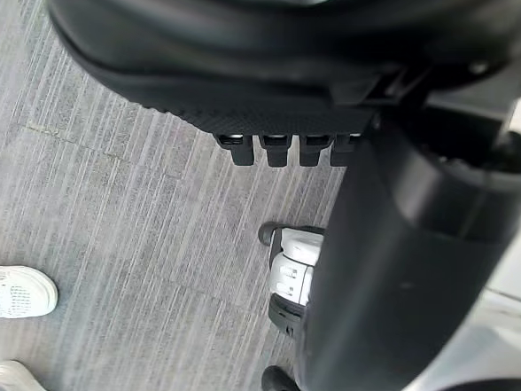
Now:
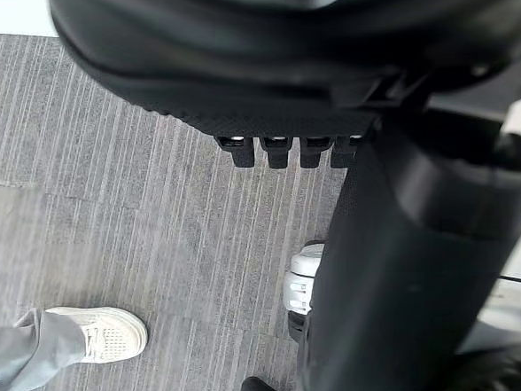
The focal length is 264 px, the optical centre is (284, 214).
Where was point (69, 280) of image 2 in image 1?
[98, 241]
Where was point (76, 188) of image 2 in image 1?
[116, 146]
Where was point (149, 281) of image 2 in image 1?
[182, 255]
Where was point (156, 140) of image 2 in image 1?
hidden
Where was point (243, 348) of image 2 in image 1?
[269, 337]
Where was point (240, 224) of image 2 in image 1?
[284, 212]
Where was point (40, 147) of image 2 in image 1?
[81, 95]
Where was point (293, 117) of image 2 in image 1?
on the gripper
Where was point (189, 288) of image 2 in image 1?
[222, 269]
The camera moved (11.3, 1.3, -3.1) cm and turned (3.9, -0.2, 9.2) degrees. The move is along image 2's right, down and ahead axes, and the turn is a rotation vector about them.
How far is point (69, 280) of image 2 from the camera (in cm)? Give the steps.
Same point in image 1: (98, 241)
Lens distortion: small
Corrected for the turn = (98, 241) rotated by (-3.9, 0.2, -9.2) degrees = (105, 289)
Shift in x = 105 - 69 = 36 px
Pixels from centre = 105 - 284 = -179 px
Depth = (focal length * move right - pixels from centre * move ahead) / shift = (264 * 11.3 - (-179) * (-3.1)) / 36 = (2983.2 - 554.9) / 36 = 2428.3 / 36 = 67.5 cm
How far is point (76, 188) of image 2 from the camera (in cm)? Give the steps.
Same point in image 1: (116, 146)
Lens distortion: small
Corrected for the turn = (116, 146) rotated by (-3.9, 0.2, -9.2) degrees = (112, 192)
Shift in x = 112 - 76 = 36 px
Pixels from centre = 112 - 284 = -172 px
Depth = (focal length * move right - pixels from centre * move ahead) / shift = (264 * 11.3 - (-172) * (-3.1)) / 36 = (2983.2 - 533.2) / 36 = 2450 / 36 = 68.1 cm
